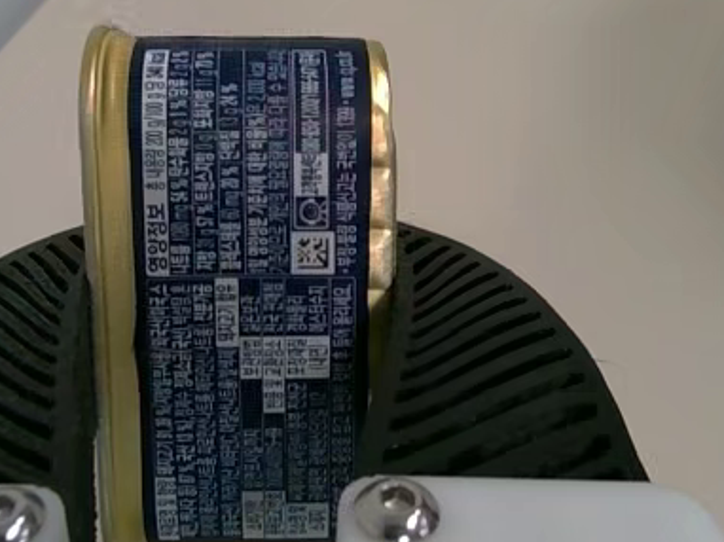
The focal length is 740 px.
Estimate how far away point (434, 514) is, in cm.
6.7
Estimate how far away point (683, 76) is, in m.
0.34
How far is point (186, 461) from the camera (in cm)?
11.5
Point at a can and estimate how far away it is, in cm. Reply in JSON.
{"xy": [251, 290], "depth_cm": 11.2}
